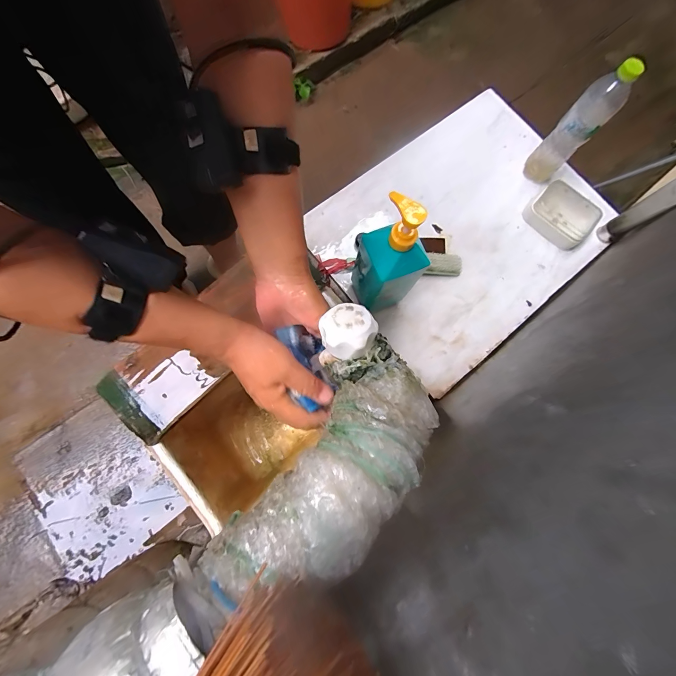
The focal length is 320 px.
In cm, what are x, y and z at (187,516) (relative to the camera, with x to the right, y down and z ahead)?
(-41.9, 49.5, 88.7)

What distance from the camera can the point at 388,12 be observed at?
1257mm

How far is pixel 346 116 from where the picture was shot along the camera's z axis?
1.21 m

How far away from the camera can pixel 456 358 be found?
621mm

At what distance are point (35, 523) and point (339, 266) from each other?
1070 mm

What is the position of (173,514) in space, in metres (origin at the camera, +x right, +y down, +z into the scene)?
(-0.454, 0.489, 0.882)

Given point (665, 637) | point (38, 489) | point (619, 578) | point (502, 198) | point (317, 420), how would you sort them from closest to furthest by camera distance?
1. point (665, 637)
2. point (619, 578)
3. point (317, 420)
4. point (502, 198)
5. point (38, 489)

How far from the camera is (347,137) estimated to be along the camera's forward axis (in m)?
1.22

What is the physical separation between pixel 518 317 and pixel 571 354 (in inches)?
13.48

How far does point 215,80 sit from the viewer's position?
9.83 inches

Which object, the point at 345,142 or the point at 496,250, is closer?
the point at 496,250

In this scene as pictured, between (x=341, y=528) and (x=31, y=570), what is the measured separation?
113.7cm

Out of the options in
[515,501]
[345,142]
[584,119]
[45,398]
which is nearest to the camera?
[515,501]

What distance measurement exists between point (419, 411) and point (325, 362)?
99mm

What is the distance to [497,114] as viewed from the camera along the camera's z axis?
75.1 centimetres

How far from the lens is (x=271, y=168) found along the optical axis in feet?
0.96

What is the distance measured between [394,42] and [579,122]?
1103 millimetres

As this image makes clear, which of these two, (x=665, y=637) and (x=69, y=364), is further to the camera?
(x=69, y=364)

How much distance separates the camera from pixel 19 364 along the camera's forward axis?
1.04 metres

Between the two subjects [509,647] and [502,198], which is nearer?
[509,647]

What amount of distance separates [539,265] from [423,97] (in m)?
1.05

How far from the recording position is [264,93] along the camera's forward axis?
26.6cm

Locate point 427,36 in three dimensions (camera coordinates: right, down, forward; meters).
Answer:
(0.388, -1.309, 1.383)
